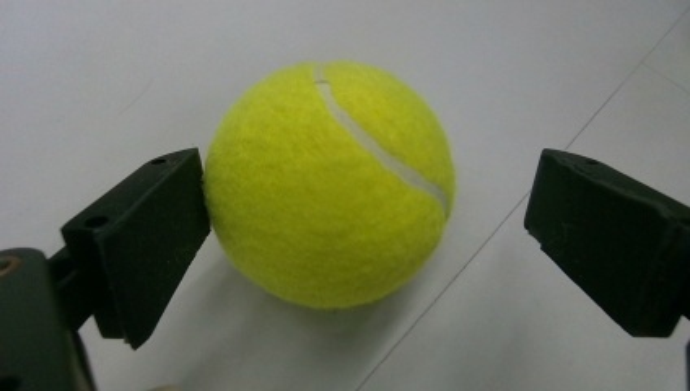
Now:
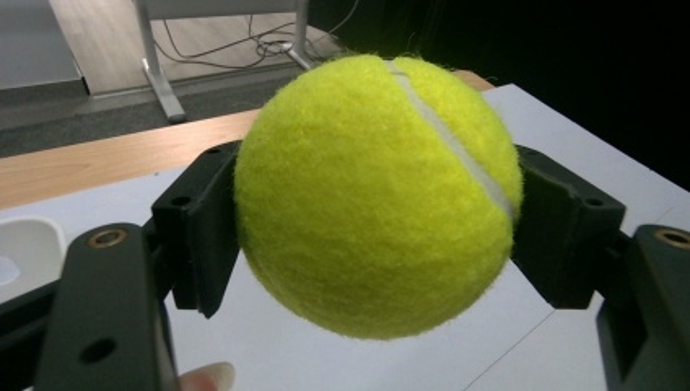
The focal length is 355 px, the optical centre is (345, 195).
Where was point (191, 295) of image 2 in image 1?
on the gripper
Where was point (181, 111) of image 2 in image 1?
out of view
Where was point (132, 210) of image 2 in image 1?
out of view
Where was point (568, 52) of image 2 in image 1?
out of view
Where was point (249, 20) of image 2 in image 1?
out of view
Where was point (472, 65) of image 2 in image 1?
out of view
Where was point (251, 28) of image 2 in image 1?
out of view
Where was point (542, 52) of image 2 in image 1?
out of view
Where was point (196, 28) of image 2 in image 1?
out of view
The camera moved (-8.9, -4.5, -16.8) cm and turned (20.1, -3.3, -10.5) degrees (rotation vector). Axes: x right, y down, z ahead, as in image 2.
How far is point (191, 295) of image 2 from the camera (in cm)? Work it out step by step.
Match in image 1: it moves with the camera, so can't triangulate
Estimated depth ≈ 7.7 cm
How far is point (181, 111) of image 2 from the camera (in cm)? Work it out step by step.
Match in image 1: out of view, so can't triangulate
Estimated depth ≈ 145.6 cm
